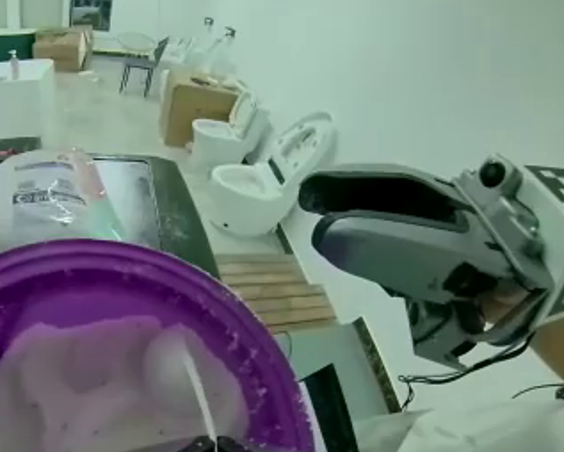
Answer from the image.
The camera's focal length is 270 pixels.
Query: What depth would a depth sensor at the camera report for the surface at (394, 271)? (Unit: cm) Just the number.
Result: 13
Query: What's the camera's distance to the surface at (349, 266)? (Unit: cm) Just the number.
Result: 13
Query: What is the depth value of the surface at (274, 173)? (Unit: cm) Just the number.
Result: 207
